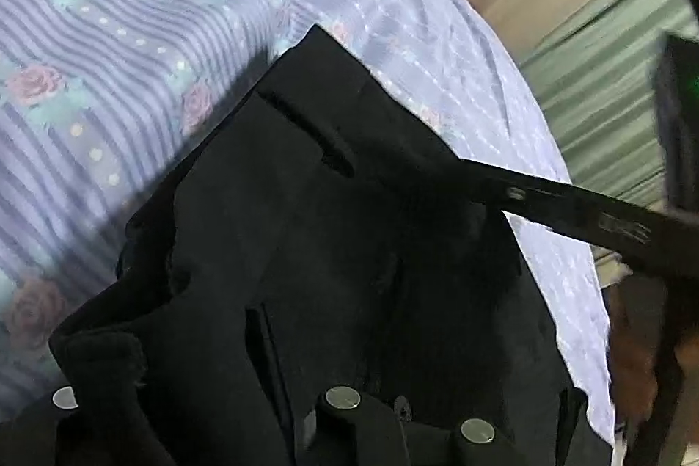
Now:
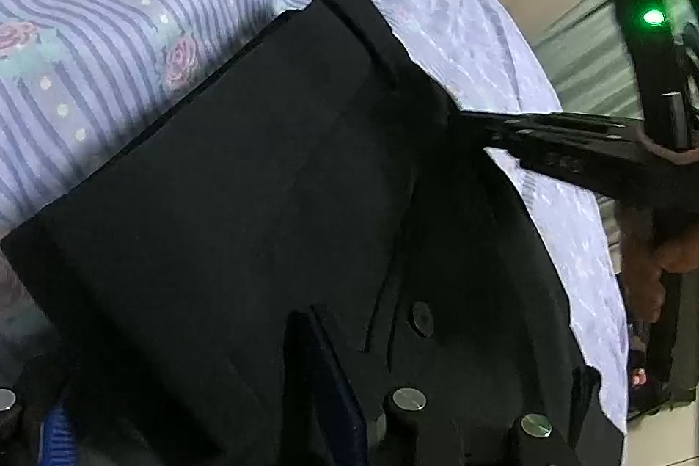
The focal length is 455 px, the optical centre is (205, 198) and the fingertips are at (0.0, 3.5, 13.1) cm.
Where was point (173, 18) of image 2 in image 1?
[189, 64]
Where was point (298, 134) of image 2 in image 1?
[292, 174]
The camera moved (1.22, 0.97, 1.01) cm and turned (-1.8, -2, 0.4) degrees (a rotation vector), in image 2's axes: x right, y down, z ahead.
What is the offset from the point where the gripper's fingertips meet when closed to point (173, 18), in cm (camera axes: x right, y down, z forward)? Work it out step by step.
Same point in image 1: (189, 64)
Lens distortion: small
Corrected for the turn = (189, 64) rotated by (1.8, 2, -0.4) degrees = (204, 48)
Shift in x = 204 - 173 = 31 px
Pixels from centre = 204 - 205 = -1 px
Depth = (focal length * move right - pixels from centre * move ahead) / shift = (455 * 1.22 - (-1) * 1.01) / 31 = (555.1 - (-1.01)) / 31 = 556.11 / 31 = 17.9 cm
Right of the camera ≈ -1.3 cm
Down from the camera ≈ -7.5 cm
From the fingertips = (right, down, depth) - fingertips = (-1.3, -7.5, 17.9) - (0.0, 3.5, 13.1) = (-1.3, -11.0, 4.8) cm
If I closed now, would that point be between the fingertips? no
